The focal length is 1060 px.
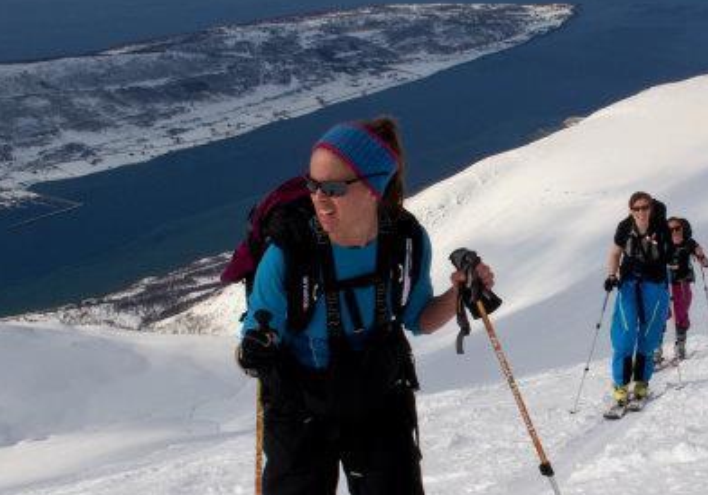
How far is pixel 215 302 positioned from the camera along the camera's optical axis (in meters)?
57.8

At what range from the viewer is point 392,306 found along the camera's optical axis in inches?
195

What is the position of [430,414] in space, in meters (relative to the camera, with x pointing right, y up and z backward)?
(0.95, -2.05, -12.81)

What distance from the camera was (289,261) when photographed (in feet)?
15.9

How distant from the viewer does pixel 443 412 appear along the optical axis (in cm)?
1273

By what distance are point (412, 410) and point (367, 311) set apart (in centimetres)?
60

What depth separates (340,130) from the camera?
15.6 ft

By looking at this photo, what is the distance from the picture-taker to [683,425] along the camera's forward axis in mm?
9056

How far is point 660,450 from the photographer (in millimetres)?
8288

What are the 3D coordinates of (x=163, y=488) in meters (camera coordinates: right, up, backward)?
(-1.85, -2.40, -10.68)

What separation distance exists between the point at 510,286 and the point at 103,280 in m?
49.9

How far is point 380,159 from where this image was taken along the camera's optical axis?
4793mm

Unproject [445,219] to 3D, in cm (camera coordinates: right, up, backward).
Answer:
(502, 148, -5736)

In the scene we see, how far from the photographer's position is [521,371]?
25.2 metres

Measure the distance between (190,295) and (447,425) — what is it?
198 feet

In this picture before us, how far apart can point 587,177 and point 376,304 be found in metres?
49.8

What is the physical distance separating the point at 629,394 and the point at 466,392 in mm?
3973
